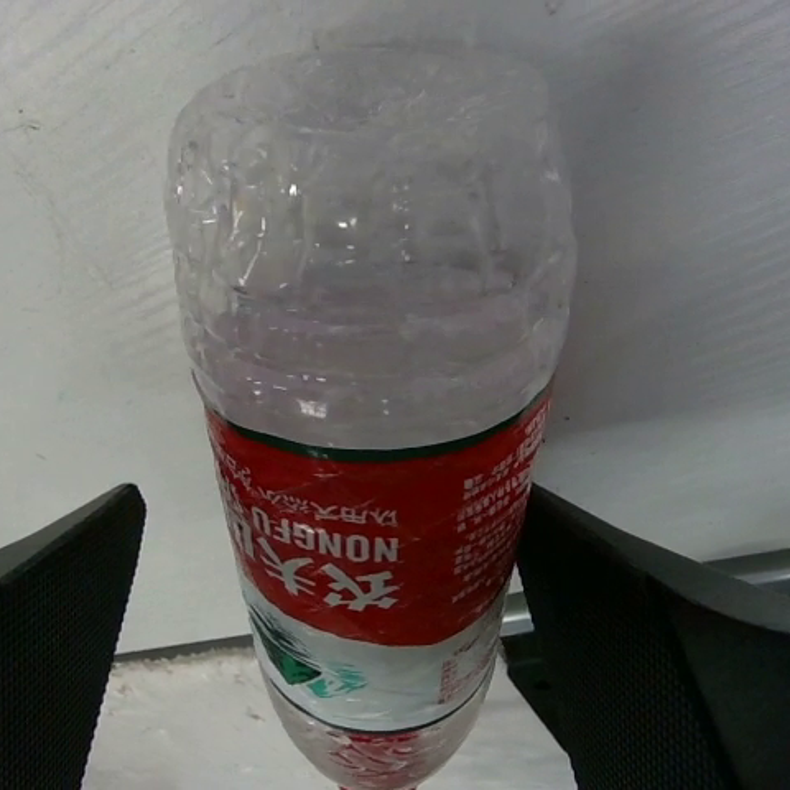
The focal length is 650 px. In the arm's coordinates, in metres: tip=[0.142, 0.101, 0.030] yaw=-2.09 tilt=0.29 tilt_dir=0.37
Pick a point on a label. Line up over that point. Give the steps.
Label: at (376, 552)
Spot straight below the gripper: (326, 483)
Offset right in the image ≈ 0.016 m
Offset up in the image ≈ 0.024 m (measured in the arm's xy plane; from this camera angle, the point appears below the landing spot)
Image right, in the arm's axes = (cos(yaw), sin(yaw)) = (cos(-2.09), sin(-2.09)) = (-0.496, -0.868)
Image up, in the arm's axes = (-sin(yaw), cos(yaw)) = (0.868, -0.496)
Move = offset right × image right + offset up × image up = 0.016 × (-0.496, -0.868) + 0.024 × (0.868, -0.496) = (0.013, -0.026) m
Goal = tip + move = (0.142, 0.101) + (0.013, -0.026) = (0.155, 0.075) m
Distance to move = √(0.013² + (-0.026)²) = 0.029 m
Already lined up (within 0.02 m)? 0.029 ≥ 0.02, so no
